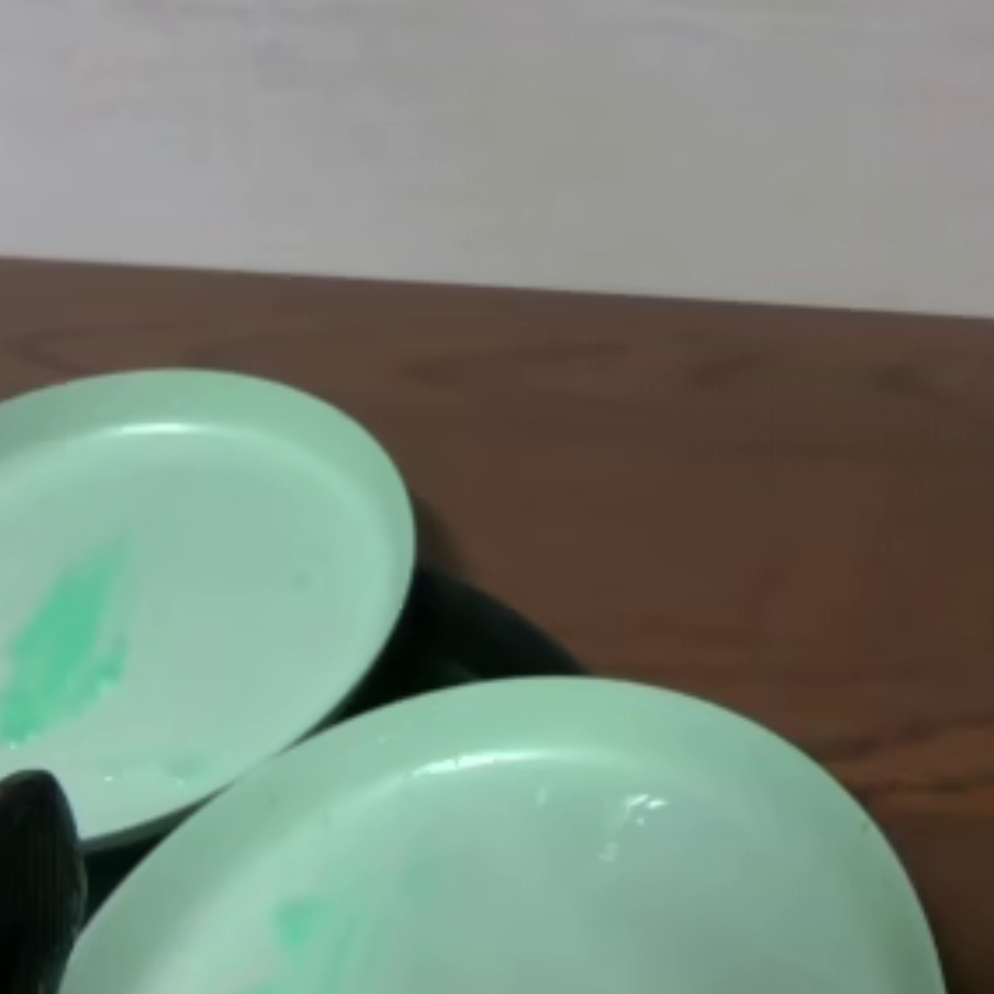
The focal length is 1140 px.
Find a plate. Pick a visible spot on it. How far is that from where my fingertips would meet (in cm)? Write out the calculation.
Where the fingertips would meet: at (613, 867), depth ≈ 9.5 cm
Plate: at (544, 880), depth ≈ 27.3 cm
Forward = object depth - fingertip depth = 27.3 - 9.5 = 17.8 cm
Right of the fingertips ≈ -1.7 cm
Down from the fingertips ≈ 6.9 cm
Straight-line distance = √(forward² + right² + down²) = √(17.8² + (-1.7)² + 6.9²) = 19.2 cm
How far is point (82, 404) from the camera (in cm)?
39.4
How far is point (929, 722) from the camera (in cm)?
34.2
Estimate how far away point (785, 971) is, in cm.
24.9
